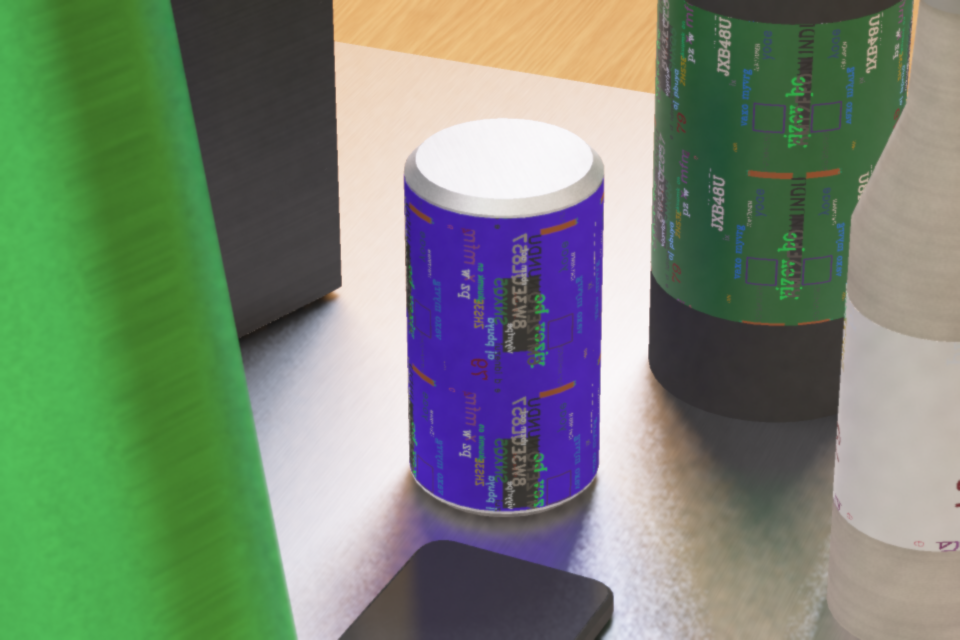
Q1. How far is the can at (x=504, y=315) from where the picture was taken?
A. 38.1 inches
B. 18.6 inches
A1. A. 38.1 inches

Q2. How far is the spot at (x=708, y=233) from where the picture was taken?
A. 40.7 inches
B. 19.6 inches
A2. A. 40.7 inches

Q3. How far is the spot at (x=471, y=224) from where the picture was taken?
A. 138.4 inches
B. 37.5 inches
C. 72.0 inches
D. 19.5 inches
A3. B. 37.5 inches

Q4. How far is the spot at (x=942, y=582) from where the picture was taken?
A. 7.8 inches
B. 3.6 inches
C. 36.5 inches
D. 16.9 inches
A4. C. 36.5 inches

Q5. How far is the spot at (x=549, y=112) from where the picture was taken?
A. 156.9 inches
B. 50.5 inches
C. 276.6 inches
D. 89.0 inches
A5. B. 50.5 inches

Q6. How far is the spot at (x=66, y=291) from where the picture was taken?
A. 26.8 inches
B. 41.9 inches
C. 17.1 inches
A6. C. 17.1 inches

